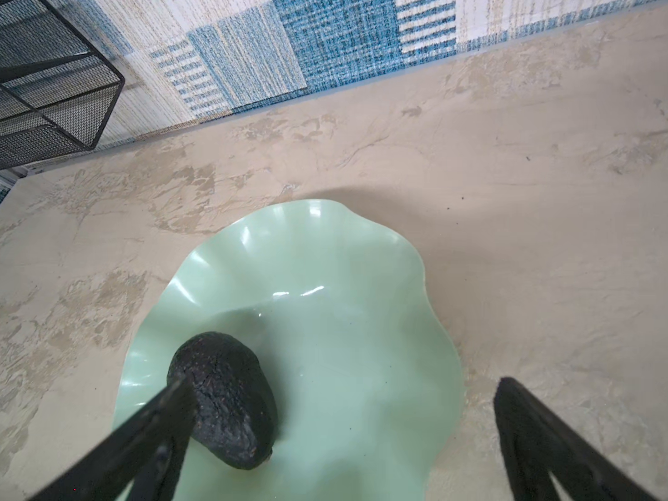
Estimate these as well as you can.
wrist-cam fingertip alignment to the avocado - left by 68 millimeters and down by 102 millimeters
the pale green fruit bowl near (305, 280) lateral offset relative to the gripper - left by 31 millimeters
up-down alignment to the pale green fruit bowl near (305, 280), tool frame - down by 70 millimeters
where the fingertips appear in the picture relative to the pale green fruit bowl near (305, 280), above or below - below
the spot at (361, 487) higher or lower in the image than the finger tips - lower
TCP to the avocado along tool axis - 63 millimeters
